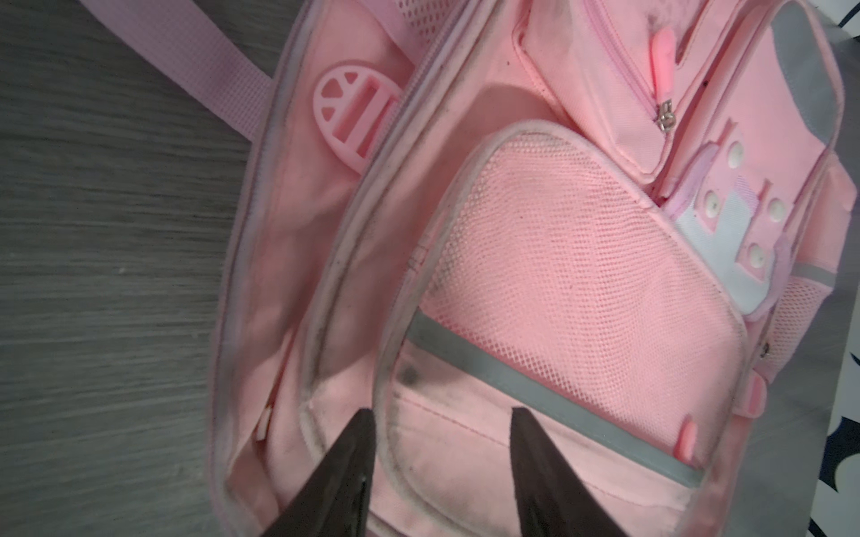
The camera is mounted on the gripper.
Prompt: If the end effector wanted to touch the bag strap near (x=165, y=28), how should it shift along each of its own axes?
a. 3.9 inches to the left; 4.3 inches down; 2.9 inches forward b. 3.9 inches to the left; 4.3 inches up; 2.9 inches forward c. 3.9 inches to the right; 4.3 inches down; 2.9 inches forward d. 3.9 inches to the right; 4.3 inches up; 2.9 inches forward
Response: b. 3.9 inches to the left; 4.3 inches up; 2.9 inches forward

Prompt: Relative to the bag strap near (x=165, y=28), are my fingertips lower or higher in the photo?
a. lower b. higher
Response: a. lower

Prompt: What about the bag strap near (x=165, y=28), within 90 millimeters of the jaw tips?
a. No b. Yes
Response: a. No

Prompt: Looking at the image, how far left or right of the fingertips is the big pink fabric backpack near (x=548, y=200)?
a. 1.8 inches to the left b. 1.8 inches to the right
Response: b. 1.8 inches to the right

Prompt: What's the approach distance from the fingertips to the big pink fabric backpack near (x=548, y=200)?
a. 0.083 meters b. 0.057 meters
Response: b. 0.057 meters

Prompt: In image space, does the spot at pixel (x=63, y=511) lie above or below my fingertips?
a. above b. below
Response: b. below

